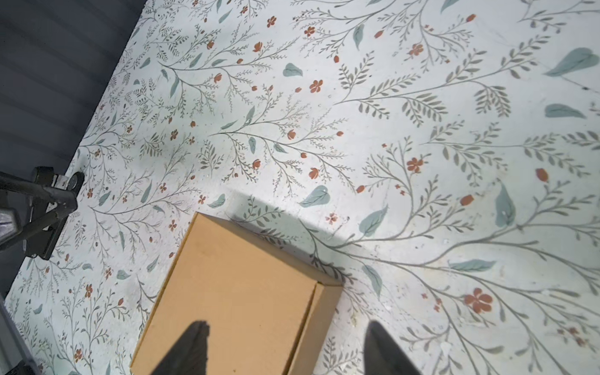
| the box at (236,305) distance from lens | 242 mm. |
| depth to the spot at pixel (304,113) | 330 mm. |
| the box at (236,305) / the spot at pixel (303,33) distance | 309 mm. |
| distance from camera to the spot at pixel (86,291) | 422 mm. |
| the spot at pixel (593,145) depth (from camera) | 210 mm. |
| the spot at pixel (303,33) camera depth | 366 mm. |
